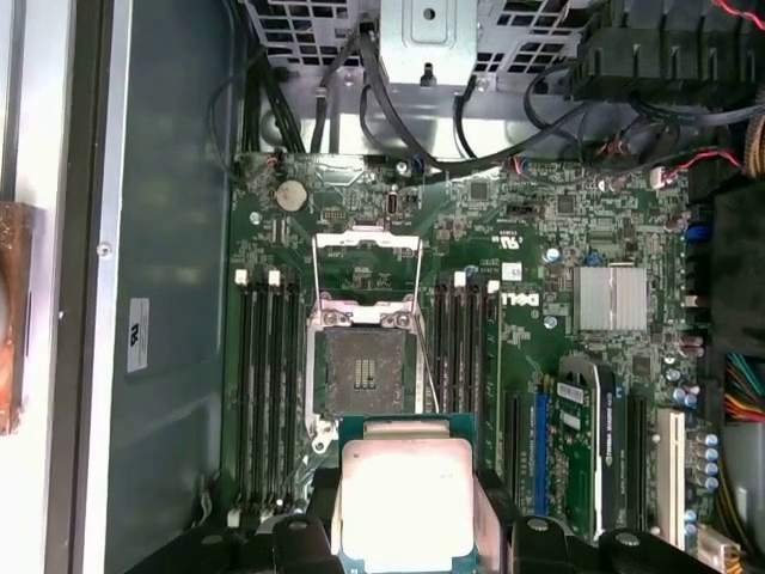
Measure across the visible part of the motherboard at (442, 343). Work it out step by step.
True size ≈ 30.9 cm
Opposite edges: (225, 328), (695, 361)
Size in the image = √((695 - 225)² + (361 - 328)²) = 471 px
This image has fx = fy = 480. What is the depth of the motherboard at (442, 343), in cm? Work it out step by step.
Depth = focal length × true size / size in the image = 480 × 30.9 / 471 = 31.5 cm
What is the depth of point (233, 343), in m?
0.304
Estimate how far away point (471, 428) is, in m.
0.160
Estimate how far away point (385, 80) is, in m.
0.238
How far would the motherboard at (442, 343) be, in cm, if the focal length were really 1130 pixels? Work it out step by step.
Depth = focal length × true size / size in the image = 1130 × 30.9 / 471 = 74.1 cm
